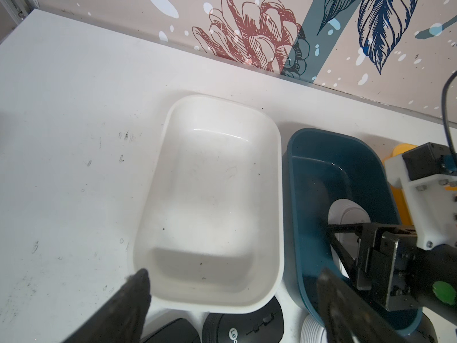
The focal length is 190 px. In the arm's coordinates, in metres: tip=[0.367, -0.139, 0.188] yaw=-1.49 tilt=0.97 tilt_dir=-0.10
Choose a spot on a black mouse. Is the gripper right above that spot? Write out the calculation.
Black mouse: at (257, 326)
Going straight down, the gripper lands at: (198, 275)
Offset right in the image ≈ 0.066 m
Offset up in the image ≈ -0.049 m
Image right, in the arm's axes = (cos(yaw), sin(yaw)) = (cos(-1.49), sin(-1.49)) = (0.081, -0.997)
Image up, in the arm's axes = (-sin(yaw), cos(yaw)) = (0.997, 0.081)
Move = offset right · image right + offset up · image up = 0.066 · (0.081, -0.997) + (-0.049) · (0.997, 0.081) = (-0.044, -0.070) m
Goal = tip + move = (0.367, -0.139) + (-0.044, -0.070) = (0.323, -0.209) m
Length of the move = √((-0.044)² + (-0.070)²) = 0.083 m
Lined up (within 0.02 m)? 0.083 ≥ 0.02, so no
